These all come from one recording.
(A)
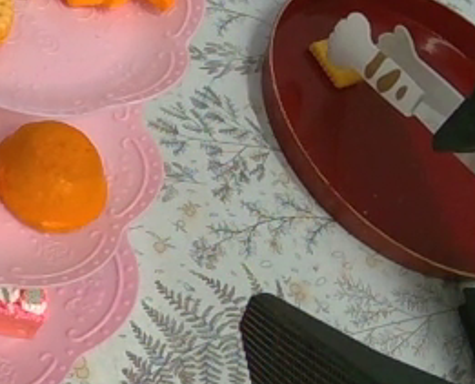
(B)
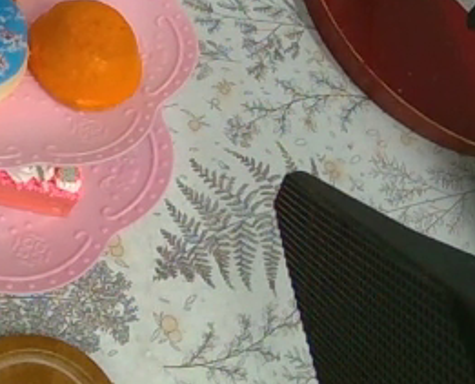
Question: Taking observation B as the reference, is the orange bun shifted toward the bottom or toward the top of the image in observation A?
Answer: Toward the bottom

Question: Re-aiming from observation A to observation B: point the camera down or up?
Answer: Down

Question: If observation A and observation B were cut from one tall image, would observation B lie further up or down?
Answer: Down

